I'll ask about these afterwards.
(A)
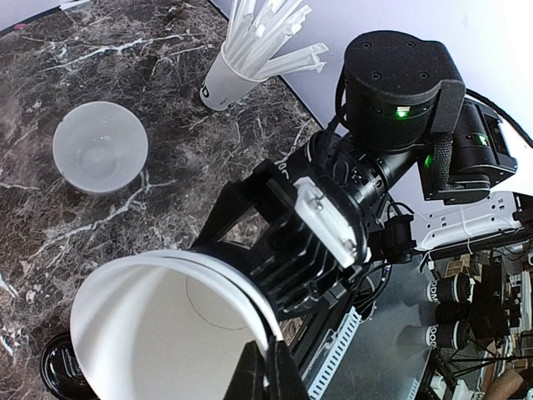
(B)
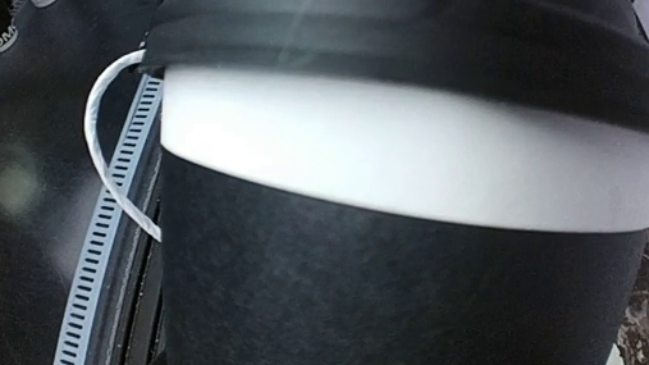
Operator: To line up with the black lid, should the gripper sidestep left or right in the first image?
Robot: left
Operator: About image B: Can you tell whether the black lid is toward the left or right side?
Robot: right
